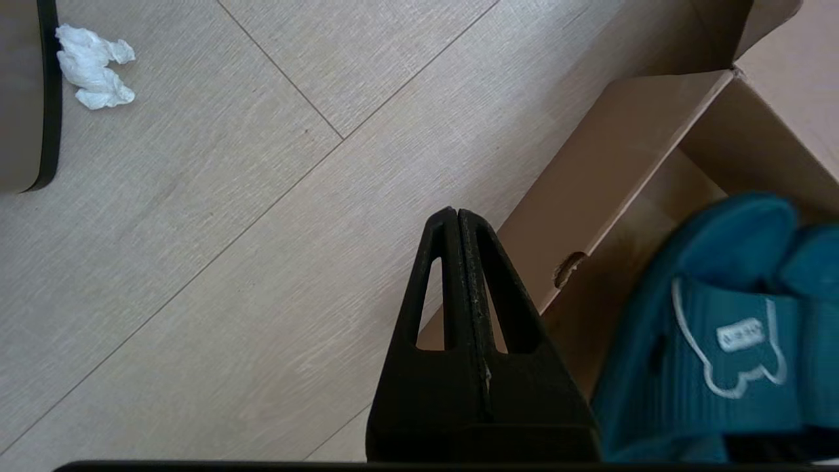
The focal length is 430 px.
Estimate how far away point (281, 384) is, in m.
0.439
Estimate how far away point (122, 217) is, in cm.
36.5
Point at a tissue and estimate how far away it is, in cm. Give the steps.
Position in the image: (86, 54)
Edge pixels: (94, 32), (100, 107)
Apparent size = √((100 − 94)² + (107 − 32)²) = 75 px
Actual size ≈ 5.4 cm
Distance from the camera = focal length × actual size / apparent size = 430 × 5.4 / 75 = 31.0 cm
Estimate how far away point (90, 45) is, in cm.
31.2
